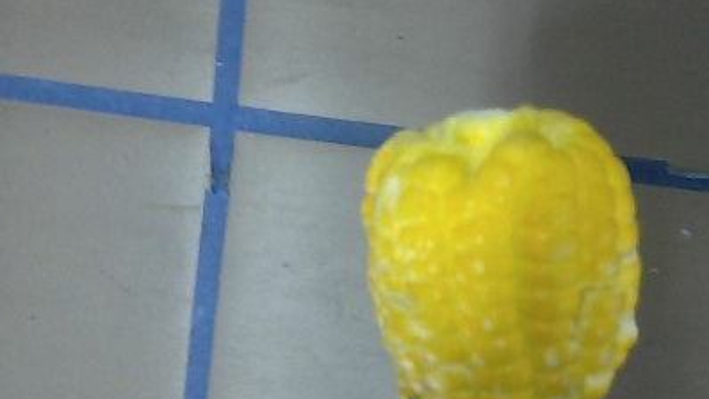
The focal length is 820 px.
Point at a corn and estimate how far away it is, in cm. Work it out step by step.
Location: (505, 268)
Edges: (389, 352), (635, 325)
Size in pixels = sqrt((635 - 389)**2 + (352 - 325)**2) = 247 px
Real size ~ 4.7 cm
Depth = focal length * real size / size in pixels = 820 * 4.7 / 247 = 15.6 cm
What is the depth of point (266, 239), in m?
0.327
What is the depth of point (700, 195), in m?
0.315
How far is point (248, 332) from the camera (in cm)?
33.4
